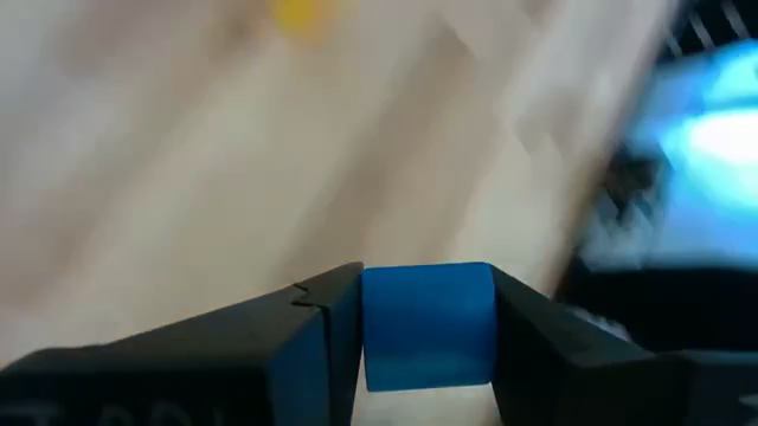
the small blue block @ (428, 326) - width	2.9 cm.
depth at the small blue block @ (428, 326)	8.4 cm.
